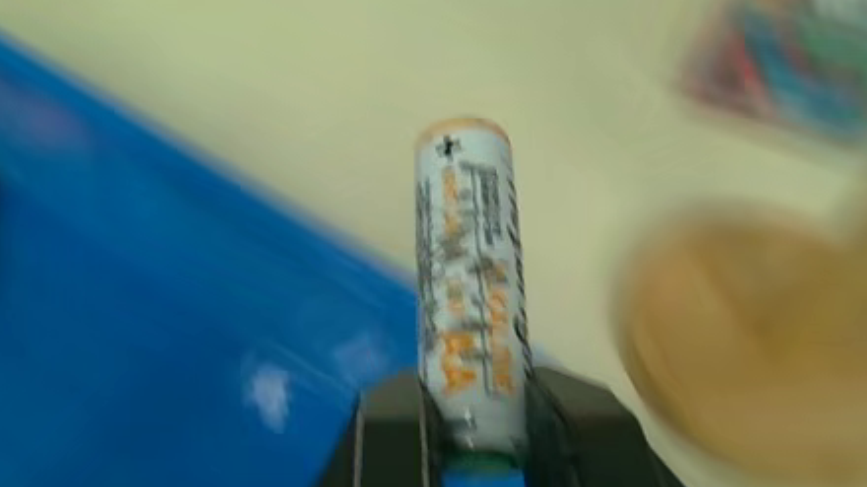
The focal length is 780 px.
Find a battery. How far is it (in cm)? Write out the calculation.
Position in the image: (466, 284)
Edge pixels: (418, 292), (522, 289)
Apparent span = √((522 - 418)² + (292 - 289)²) = 104 px
Actual span ≈ 1.4 cm
Distance = focal length · actual span / apparent span = 780 · 1.4 / 104 = 10.5 cm
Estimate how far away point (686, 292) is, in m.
0.296
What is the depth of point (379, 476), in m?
0.072
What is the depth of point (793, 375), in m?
0.281
